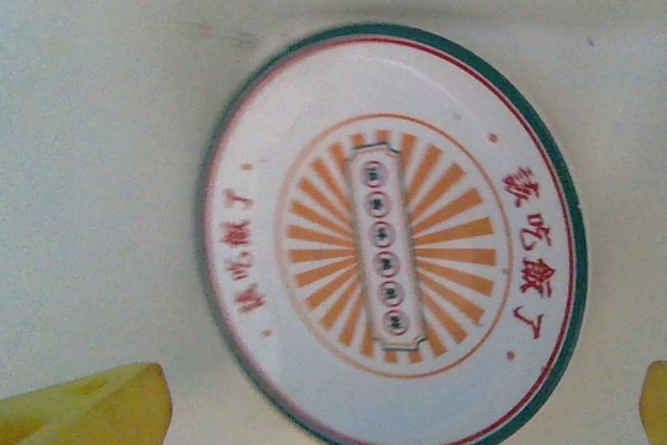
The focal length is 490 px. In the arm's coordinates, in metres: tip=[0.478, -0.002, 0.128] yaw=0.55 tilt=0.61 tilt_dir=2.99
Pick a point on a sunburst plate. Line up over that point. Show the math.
Sunburst plate: pixel (397, 241)
Spot straight below the gripper: (528, 283)
Offset right in the image ~ -0.055 m
Offset up in the image ~ 0.012 m
Image right, in the arm's axes = (cos(yaw), sin(yaw)) = (cos(0.55), sin(0.55)) = (0.853, 0.523)
Image up, in the arm's axes = (-sin(yaw), cos(yaw)) = (-0.523, 0.853)
Move = offset right * image right + offset up * image up = -0.055 * (0.853, 0.523) + 0.012 * (-0.523, 0.853) = (-0.053, -0.019) m
New position = tip + move = (0.478, -0.002) + (-0.053, -0.019) = (0.425, -0.021) m
Distance to move = sqrt((-0.053)**2 + (-0.019)**2) = 0.056 m
Lined up to begin with (within 0.02 m)? 0.056 >= 0.02, so no
